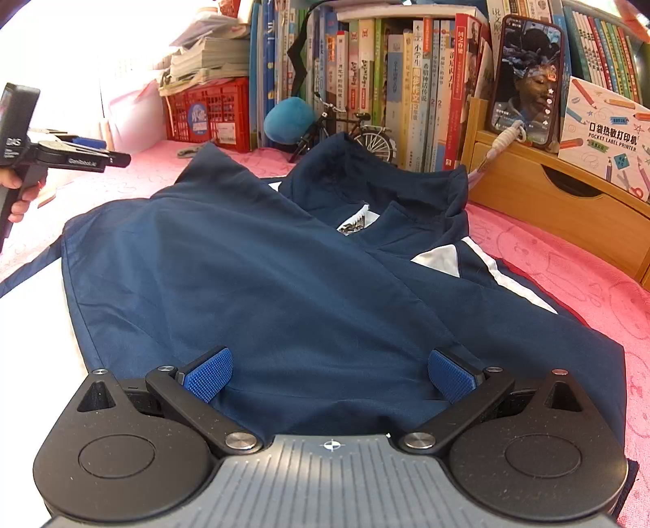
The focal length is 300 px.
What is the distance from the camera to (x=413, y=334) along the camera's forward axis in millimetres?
146

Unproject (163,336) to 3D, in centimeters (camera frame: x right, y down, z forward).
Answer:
(-8.9, 2.9, 14.3)

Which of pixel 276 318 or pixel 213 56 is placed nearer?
pixel 276 318

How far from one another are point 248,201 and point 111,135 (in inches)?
24.74

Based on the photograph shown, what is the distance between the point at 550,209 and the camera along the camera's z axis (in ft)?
0.813

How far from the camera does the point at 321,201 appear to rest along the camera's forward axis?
0.891 ft

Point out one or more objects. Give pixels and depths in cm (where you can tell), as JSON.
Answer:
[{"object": "model bicycle", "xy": [358, 134]}, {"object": "pink cloth", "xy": [569, 264], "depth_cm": 22.4}, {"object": "blue plush ball", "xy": [289, 120], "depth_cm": 38.6}, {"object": "navy jacket", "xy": [284, 276], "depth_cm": 17.2}, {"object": "phone", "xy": [526, 77], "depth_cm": 22.6}, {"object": "wooden drawer box", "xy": [561, 203], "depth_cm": 23.8}]

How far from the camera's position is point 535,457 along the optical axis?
4.3 cm

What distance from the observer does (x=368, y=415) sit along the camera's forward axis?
0.353 ft

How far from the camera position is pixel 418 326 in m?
0.148

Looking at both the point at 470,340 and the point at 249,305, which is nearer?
the point at 470,340

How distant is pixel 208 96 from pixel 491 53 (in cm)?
49.6

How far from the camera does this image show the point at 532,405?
6.1 cm

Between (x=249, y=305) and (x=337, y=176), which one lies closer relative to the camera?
(x=249, y=305)

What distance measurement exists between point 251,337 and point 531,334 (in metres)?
0.147

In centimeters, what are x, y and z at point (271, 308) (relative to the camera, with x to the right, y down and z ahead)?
(-3.3, 1.5, 16.1)

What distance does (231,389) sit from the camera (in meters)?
0.123

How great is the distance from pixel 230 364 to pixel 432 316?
0.100m
